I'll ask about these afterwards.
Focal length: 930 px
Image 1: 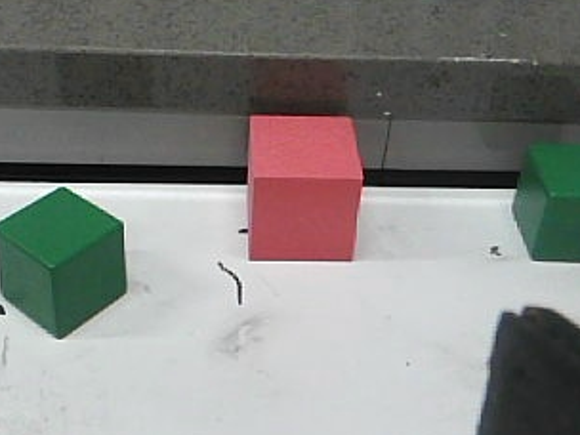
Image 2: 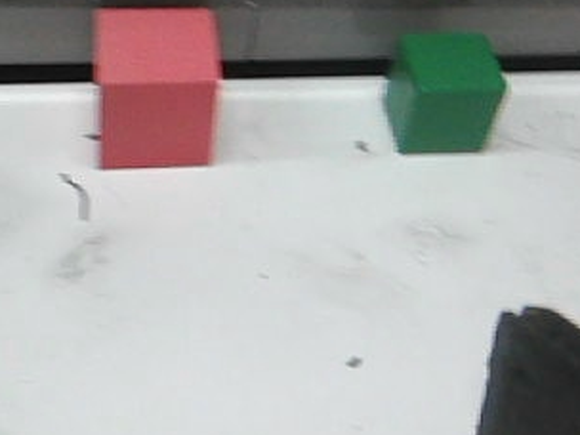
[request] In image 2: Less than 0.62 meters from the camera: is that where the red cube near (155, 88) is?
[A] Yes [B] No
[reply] A
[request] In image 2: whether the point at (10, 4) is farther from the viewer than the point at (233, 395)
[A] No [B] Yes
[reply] B
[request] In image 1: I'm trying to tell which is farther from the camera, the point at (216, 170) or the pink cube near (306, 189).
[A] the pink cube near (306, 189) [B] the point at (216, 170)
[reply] B
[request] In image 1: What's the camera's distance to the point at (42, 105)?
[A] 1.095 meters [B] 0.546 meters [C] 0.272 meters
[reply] B
